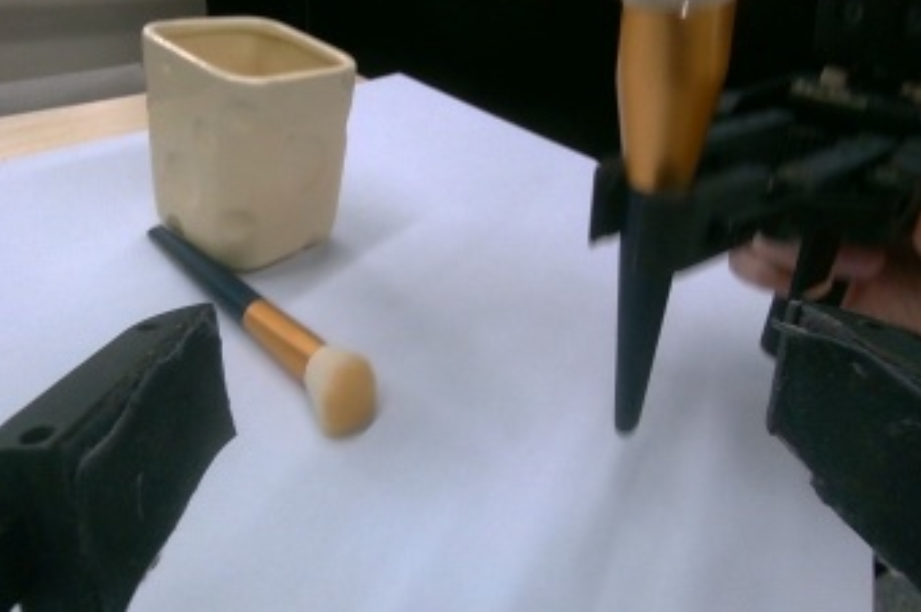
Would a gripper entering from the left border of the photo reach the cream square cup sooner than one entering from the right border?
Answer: yes
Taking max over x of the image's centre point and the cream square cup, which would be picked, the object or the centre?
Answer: the centre
